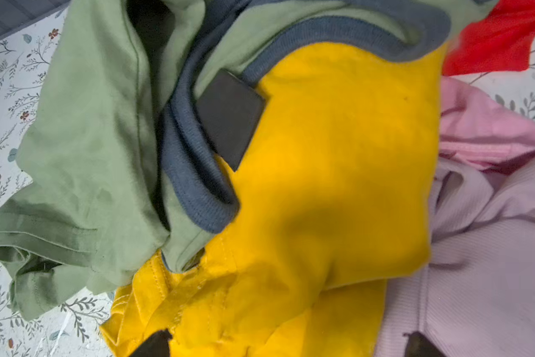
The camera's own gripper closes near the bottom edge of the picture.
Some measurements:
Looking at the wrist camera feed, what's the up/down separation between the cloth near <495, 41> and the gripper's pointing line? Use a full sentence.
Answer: The up/down offset of the cloth near <495, 41> from the tool axis, in the end effector's frame, is 8.1 centimeters up.
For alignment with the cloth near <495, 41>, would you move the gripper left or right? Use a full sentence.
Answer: Aligning the TCP with the cloth near <495, 41> requires a shift to the right.
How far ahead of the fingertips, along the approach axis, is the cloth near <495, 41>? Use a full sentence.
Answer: Looking down the gripper's axis, the fingertips are behind the cloth near <495, 41> by 17.5 centimeters.
